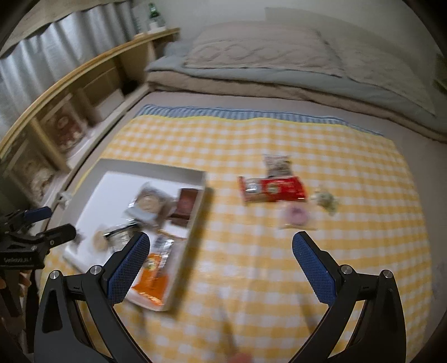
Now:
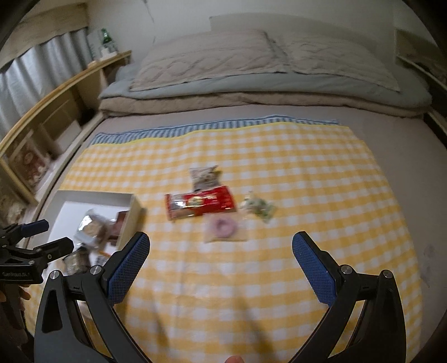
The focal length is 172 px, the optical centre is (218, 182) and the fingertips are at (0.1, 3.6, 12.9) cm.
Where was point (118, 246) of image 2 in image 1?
[189, 226]
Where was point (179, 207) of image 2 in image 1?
[256, 191]
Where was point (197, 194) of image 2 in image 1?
[273, 180]
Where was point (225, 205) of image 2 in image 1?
[298, 195]
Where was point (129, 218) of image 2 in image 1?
[200, 196]
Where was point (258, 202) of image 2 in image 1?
[328, 197]
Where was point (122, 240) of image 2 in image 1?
[196, 220]
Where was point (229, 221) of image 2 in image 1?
[302, 210]
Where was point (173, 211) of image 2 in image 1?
[248, 194]
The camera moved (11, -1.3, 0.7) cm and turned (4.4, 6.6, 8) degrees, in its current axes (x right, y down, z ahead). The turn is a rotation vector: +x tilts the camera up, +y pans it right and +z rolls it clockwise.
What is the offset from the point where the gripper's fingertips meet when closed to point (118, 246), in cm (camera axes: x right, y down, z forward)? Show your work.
Same point in image 1: (189, 226)
Lens distortion: too large to triangulate
Depth: about 25.2 cm
Right of the camera: about -17.8 cm
Down from the camera: about 11.3 cm
Offset = (right, down, depth) - fingertips = (-17.8, 11.3, 25.2) - (0.1, 3.6, 12.9) = (-17.9, 7.7, 12.3) cm
Would the fingertips close on that exact spot? no
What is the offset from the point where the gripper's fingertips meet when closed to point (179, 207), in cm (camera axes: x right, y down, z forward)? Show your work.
Same point in image 1: (256, 191)
Lens distortion: small
Corrected for the turn = (256, 191) rotated by (-4.4, -6.6, -8) degrees = (238, 200)
Parallax in x = 238 - 179 = 59 px
Pixels from centre = 238 - 218 = 20 px
Depth = (focal length * move right - pixels from centre * move ahead) / parallax = (172 * 11 - 20 * 0.7) / 59 = (1892 - 14) / 59 = 1878 / 59 = 31.8 cm
Right of the camera: about -7.4 cm
Down from the camera: about 4.7 cm
Offset = (right, down, depth) - fingertips = (-7.4, 4.7, 31.8) - (0.1, 3.6, 12.9) = (-7.5, 1.1, 18.9) cm
Would the fingertips close on that exact spot? no
